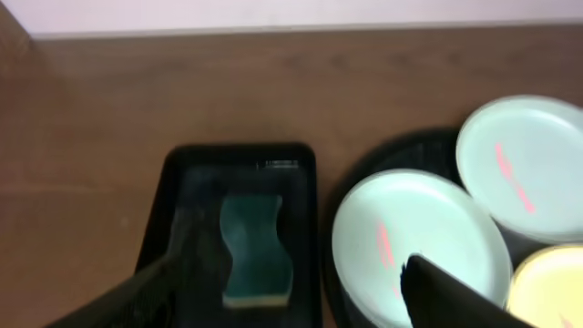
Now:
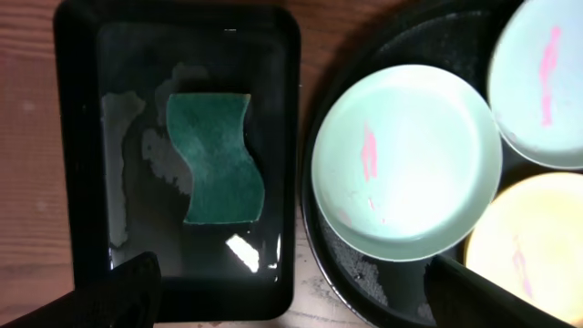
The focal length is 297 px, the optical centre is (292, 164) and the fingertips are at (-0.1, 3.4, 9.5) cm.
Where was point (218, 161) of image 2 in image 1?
[256, 243]
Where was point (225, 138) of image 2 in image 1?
[262, 226]
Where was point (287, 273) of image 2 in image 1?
out of view
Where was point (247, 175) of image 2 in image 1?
[278, 255]
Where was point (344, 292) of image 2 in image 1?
out of view
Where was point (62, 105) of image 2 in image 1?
[151, 214]
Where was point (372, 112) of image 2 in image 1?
[378, 210]
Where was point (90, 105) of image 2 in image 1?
[168, 214]
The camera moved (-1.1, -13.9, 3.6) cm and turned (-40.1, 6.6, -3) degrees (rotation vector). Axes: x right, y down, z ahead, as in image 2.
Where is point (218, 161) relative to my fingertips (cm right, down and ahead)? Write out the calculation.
Match in image 1: (256, 243)
Lens distortion: small
Without the rotation = (256, 243) rotated by (40.1, -6.6, 3) degrees = (217, 20)
Parallax in y = 20 - 161 = -141 px
Pixels from centre = 20 - 164 = -144 px
Depth = (focal length * move down - pixels from centre * move ahead) / parallax = (297 * (-13.9) - (-144) * 3.6) / (-141) = (-4128.3 - (-518.4)) / (-141) = -3609.9 / (-141) = 25.6 cm
Right of the camera = (x - centre x) * depth / focal length = (218 - 292) * 25.6 / 297 = -6.4 cm
Down from the camera = (y - centre y) * depth / focal length = (161 - 164) * 25.6 / 297 = -0.3 cm
From the fingertips = (right, down, depth) - fingertips = (-6.4, -0.3, 25.6) - (-0.1, 3.4, 9.5) = (-6.3, -3.7, 16.1) cm
Between the fingers? no
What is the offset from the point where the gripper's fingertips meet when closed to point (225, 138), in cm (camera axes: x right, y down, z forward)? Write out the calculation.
Match in image 1: (262, 226)
Lens distortion: small
Without the rotation = (262, 226) rotated by (40.1, -6.6, 3) degrees = (222, 0)
Parallax in y = 0 - 138 = -138 px
Pixels from centre = 0 - 164 = -164 px
Depth = (focal length * move down - pixels from centre * move ahead) / parallax = (297 * (-13.9) - (-164) * 3.6) / (-138) = (-4128.3 - (-590.4)) / (-138) = -3537.9 / (-138) = 25.6 cm
Right of the camera = (x - centre x) * depth / focal length = (225 - 292) * 25.6 / 297 = -5.8 cm
Down from the camera = (y - centre y) * depth / focal length = (138 - 164) * 25.6 / 297 = -2.2 cm
From the fingertips = (right, down, depth) - fingertips = (-5.8, -2.2, 25.6) - (-0.1, 3.4, 9.5) = (-5.7, -5.6, 16.1) cm
Between the fingers? no
